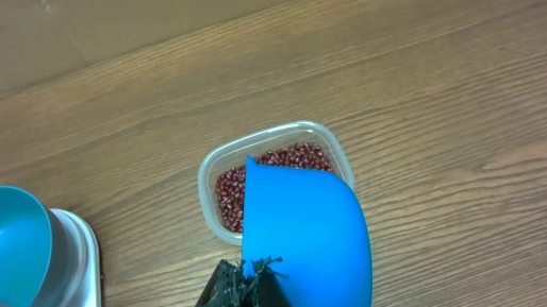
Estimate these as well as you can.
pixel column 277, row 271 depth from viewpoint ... 9.2 centimeters
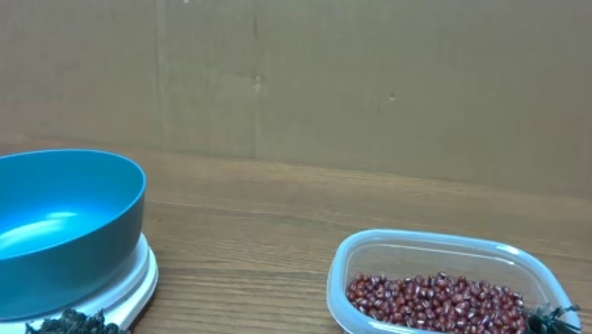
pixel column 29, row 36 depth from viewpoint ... 65.1 centimeters
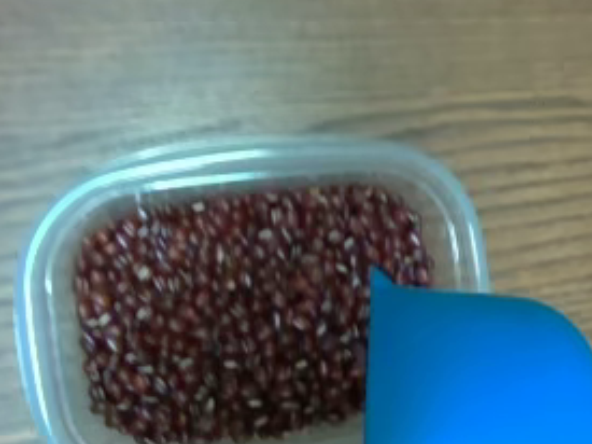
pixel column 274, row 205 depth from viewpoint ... 27.0 centimeters
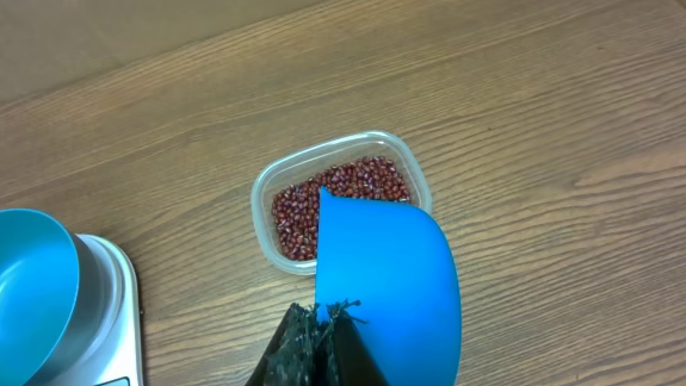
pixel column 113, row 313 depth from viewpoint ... 36.5 centimeters
